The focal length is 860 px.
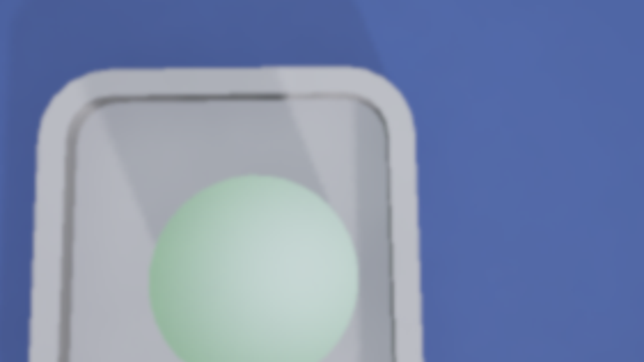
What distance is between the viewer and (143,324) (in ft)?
0.66

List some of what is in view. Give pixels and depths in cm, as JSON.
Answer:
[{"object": "cylinder", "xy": [253, 280], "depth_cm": 17.1}, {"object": "tray", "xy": [113, 356], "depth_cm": 20.1}]

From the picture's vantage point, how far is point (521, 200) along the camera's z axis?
8.18 inches

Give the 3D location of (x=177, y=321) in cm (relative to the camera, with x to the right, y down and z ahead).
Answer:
(-2.8, 2.7, 17.0)

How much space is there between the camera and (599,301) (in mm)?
206

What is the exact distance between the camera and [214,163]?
206 mm

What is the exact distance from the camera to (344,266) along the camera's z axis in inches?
6.74

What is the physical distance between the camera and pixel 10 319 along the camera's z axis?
0.20 metres

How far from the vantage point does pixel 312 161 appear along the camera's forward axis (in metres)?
0.21

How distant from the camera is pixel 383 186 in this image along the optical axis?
0.673 ft
